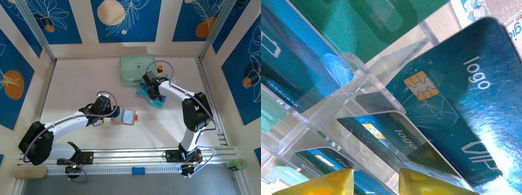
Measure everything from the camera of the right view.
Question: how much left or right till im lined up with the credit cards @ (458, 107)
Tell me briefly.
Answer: Measured left/right from the fingertips, the credit cards @ (458, 107) sits 0.031m to the right.

